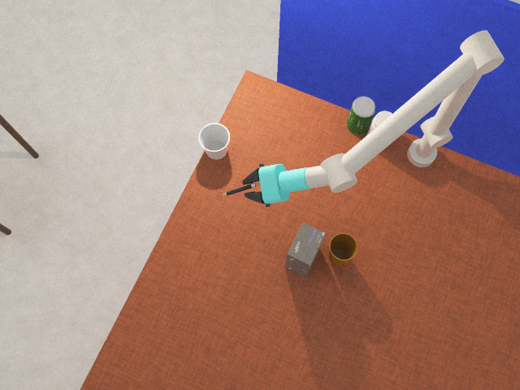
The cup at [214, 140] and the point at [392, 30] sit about 65 cm from each other.
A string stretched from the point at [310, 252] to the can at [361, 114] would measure 43 cm.
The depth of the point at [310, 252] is 139 cm.
